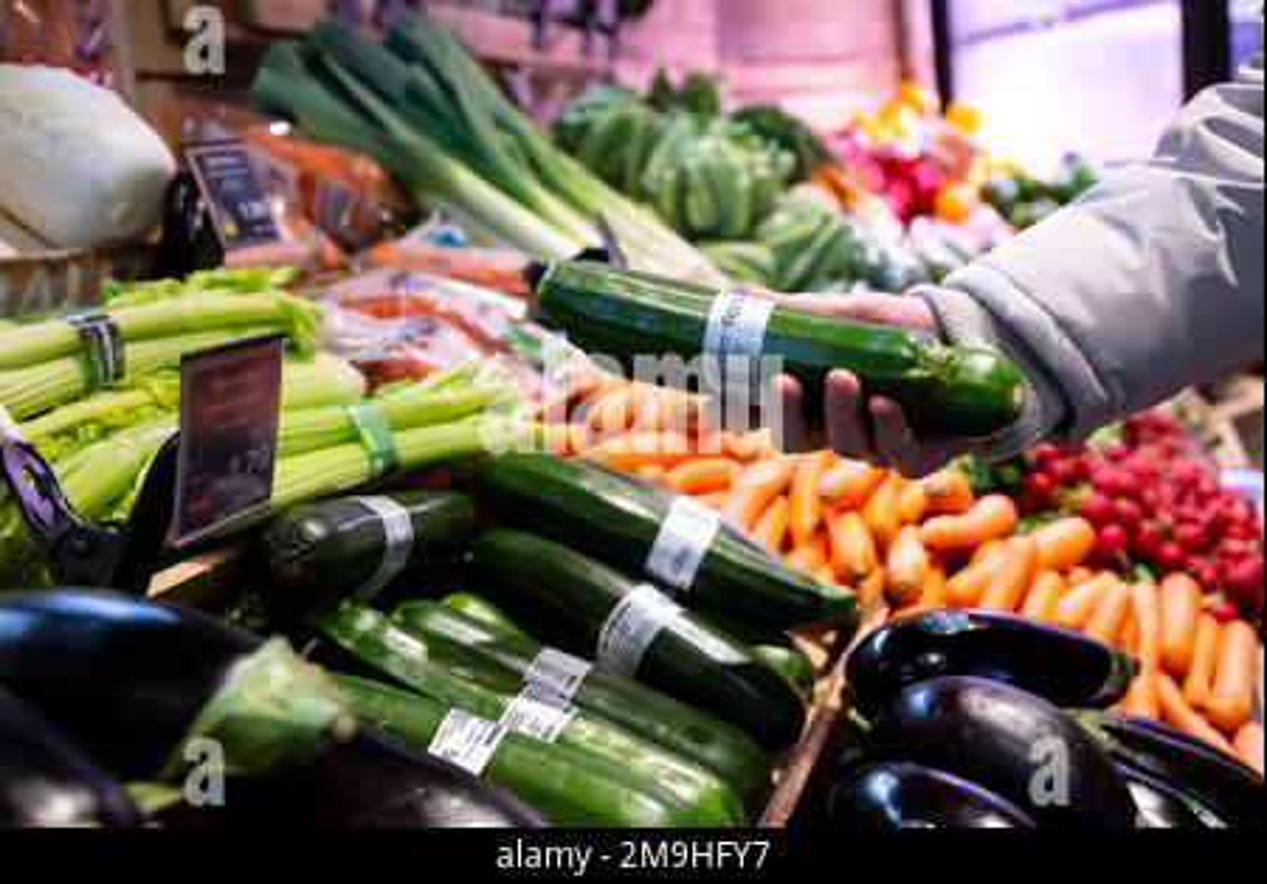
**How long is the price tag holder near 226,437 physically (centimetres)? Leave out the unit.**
10.1

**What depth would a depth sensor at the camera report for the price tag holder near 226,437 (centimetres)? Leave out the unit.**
89.7

